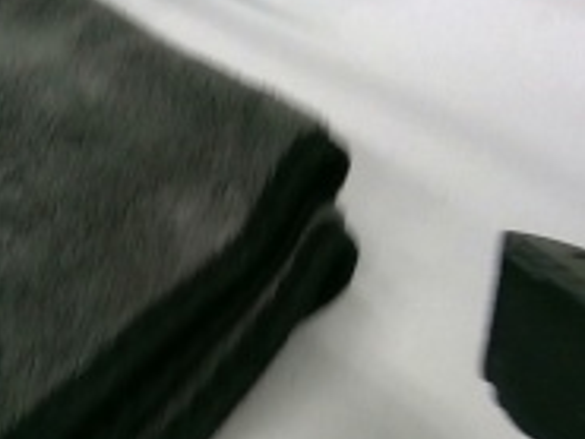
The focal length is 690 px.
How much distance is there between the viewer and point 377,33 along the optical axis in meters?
0.214

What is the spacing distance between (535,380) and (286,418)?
0.067m

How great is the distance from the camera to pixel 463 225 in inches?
6.80

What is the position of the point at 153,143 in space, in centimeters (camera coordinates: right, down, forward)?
(-3.3, -1.8, 16.1)

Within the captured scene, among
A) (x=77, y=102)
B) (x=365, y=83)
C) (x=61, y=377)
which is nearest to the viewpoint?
(x=61, y=377)

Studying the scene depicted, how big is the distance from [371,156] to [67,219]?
3.19 inches

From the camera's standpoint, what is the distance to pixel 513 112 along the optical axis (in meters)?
0.193

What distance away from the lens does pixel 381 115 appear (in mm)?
195

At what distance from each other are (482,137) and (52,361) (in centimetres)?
12.2

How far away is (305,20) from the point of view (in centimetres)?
21.9

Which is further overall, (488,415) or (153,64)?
(153,64)

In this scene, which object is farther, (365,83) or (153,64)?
(365,83)

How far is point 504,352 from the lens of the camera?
0.096 meters

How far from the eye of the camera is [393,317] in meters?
0.159

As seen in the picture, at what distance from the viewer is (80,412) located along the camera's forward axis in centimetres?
12.7

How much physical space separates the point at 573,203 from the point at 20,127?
137mm

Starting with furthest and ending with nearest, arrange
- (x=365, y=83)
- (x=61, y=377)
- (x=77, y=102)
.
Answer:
(x=365, y=83), (x=77, y=102), (x=61, y=377)

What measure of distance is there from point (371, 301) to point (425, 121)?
5.7cm

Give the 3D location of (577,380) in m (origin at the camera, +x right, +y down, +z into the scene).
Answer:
(0.032, 0.018, 0.084)

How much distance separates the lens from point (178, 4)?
22.8 centimetres

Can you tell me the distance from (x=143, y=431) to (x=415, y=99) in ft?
0.381

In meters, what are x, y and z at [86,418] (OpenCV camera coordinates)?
(-0.040, 0.039, 0.129)
